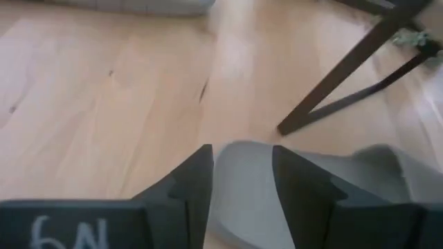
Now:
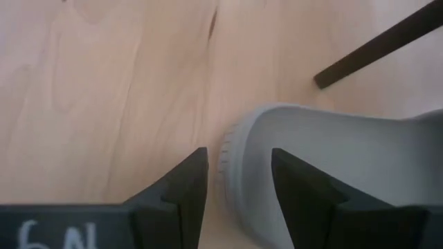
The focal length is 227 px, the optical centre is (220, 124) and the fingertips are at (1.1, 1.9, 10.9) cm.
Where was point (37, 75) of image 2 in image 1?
[84, 121]
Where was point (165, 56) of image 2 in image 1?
[169, 111]
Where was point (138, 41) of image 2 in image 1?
[152, 101]
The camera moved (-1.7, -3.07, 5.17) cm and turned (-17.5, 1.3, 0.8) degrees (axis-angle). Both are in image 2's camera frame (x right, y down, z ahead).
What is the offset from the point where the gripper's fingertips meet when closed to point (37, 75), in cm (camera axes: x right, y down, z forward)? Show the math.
Match in image 1: (84, 121)
Lens distortion: small
Corrected for the turn = (84, 121) rotated by (17.5, -1.3, -0.8) degrees = (69, 51)
Disparity in x = 69 - 37 = 32 px
Pixels from centre = 69 - 220 = -151 px
Depth = (focal length · move right - pixels from centre · move ahead) / disparity = (227 · (-1.7) - (-151) · 5.17) / 32 = (-385.9 - (-780.67)) / 32 = 394.77 / 32 = 12.3 cm
Right of the camera ≈ -10.1 cm
Down from the camera ≈ -2.7 cm
Offset = (right, down, depth) - fingertips = (-10.1, -2.7, 12.3) - (1.1, 1.9, 10.9) = (-11.2, -4.6, 1.4) cm
Would the fingertips close on that exact spot? no
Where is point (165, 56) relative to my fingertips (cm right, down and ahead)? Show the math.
Match in image 1: (169, 111)
Lens distortion: small
Corrected for the turn = (169, 111) rotated by (17.5, -1.3, -0.8) degrees = (159, 38)
Disparity in y = 38 - 56 = -18 px
Pixels from centre = 38 - 124 = -86 px
Depth = (focal length · move down - pixels from centre · move ahead) / disparity = (227 · (-3.07) - (-86) · 5.17) / (-18) = (-696.89 - (-444.62)) / (-18) = -252.27 / (-18) = 14.0 cm
Right of the camera = (x - centre x) · depth / focal length = (165 - 220) · 14.0 / 227 = -3.4 cm
Down from the camera = (y - centre y) · depth / focal length = (56 - 124) · 14.0 / 227 = -4.2 cm
Offset = (right, down, depth) - fingertips = (-3.4, -4.2, 14.0) - (1.1, 1.9, 10.9) = (-4.5, -6.1, 3.1) cm
Would the fingertips close on that exact spot? no
